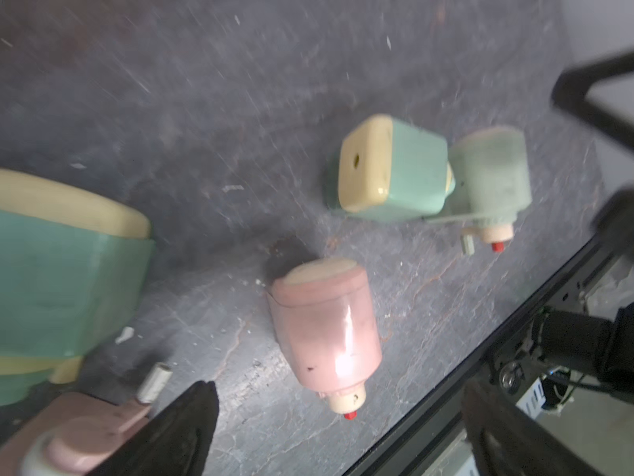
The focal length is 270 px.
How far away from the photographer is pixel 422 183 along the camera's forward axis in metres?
0.174

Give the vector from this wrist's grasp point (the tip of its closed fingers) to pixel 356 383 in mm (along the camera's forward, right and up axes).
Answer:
(51, 14, -24)

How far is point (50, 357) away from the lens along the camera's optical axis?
11.2 cm

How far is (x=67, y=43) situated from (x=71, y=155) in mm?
67

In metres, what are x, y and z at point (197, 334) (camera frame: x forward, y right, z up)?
(0.199, -0.086, -0.065)

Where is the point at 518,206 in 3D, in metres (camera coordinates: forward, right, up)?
(0.194, 0.157, 0.023)

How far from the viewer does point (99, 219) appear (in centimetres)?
11.8

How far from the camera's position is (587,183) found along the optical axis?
377 mm

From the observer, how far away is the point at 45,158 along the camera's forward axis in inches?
6.93

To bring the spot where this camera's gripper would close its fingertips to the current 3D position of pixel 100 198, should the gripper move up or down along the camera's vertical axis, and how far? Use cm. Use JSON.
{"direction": "up", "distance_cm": 6.7}

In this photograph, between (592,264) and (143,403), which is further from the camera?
(592,264)

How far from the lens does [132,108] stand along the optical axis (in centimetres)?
19.1

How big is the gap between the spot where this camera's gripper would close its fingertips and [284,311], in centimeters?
6.4

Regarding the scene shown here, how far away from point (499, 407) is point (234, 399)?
0.188 m

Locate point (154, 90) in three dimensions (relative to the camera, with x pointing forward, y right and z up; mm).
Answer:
(196, -112, 96)

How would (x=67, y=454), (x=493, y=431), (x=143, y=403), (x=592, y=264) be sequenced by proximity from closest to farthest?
(x=493, y=431) → (x=67, y=454) → (x=143, y=403) → (x=592, y=264)

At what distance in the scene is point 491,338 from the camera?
0.298m

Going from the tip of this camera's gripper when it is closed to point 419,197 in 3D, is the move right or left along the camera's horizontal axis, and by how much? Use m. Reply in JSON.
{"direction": "right", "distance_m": 0.062}

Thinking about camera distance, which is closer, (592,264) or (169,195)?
(169,195)

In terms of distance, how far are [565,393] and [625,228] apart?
424 millimetres

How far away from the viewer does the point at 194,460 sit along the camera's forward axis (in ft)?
0.288

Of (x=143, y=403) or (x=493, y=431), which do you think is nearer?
(x=493, y=431)

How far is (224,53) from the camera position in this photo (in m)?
0.211

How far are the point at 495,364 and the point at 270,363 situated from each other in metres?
0.254

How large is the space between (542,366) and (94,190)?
0.479 meters

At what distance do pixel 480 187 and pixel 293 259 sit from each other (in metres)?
0.160

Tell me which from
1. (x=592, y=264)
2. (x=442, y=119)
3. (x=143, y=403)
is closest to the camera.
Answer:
(x=143, y=403)
